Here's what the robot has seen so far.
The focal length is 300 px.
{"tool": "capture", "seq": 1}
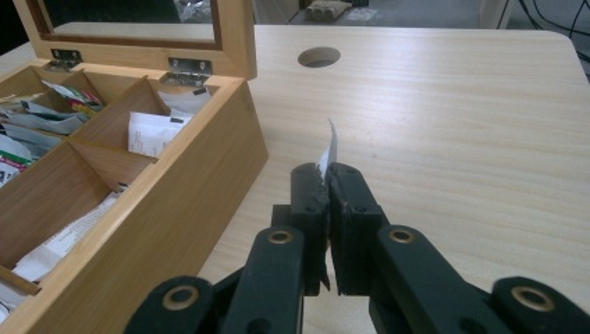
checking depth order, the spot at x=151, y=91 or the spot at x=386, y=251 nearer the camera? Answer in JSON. {"answer": "spot at x=386, y=251"}
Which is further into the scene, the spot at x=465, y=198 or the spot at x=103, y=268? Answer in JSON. {"answer": "spot at x=465, y=198"}
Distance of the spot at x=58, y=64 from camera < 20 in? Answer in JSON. {"answer": true}
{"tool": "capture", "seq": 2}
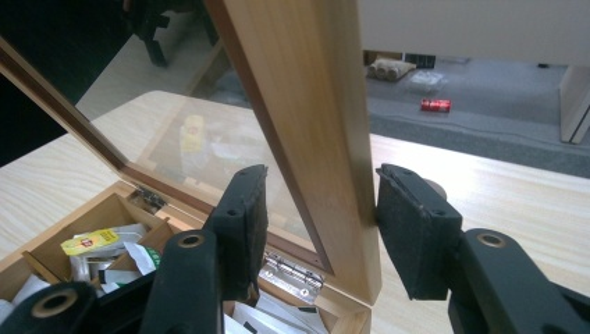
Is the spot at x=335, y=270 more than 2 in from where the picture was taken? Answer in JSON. {"answer": true}
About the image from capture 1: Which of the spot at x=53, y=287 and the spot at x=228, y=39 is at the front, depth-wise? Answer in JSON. {"answer": "spot at x=53, y=287"}
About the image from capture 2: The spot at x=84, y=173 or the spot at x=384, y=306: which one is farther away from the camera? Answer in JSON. {"answer": "spot at x=84, y=173"}
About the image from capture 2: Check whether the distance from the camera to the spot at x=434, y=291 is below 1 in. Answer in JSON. {"answer": false}
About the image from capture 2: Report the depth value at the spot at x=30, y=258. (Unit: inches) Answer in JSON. {"answer_in": 8.1}
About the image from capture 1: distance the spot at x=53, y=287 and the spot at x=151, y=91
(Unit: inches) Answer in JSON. {"answer_in": 5.9}
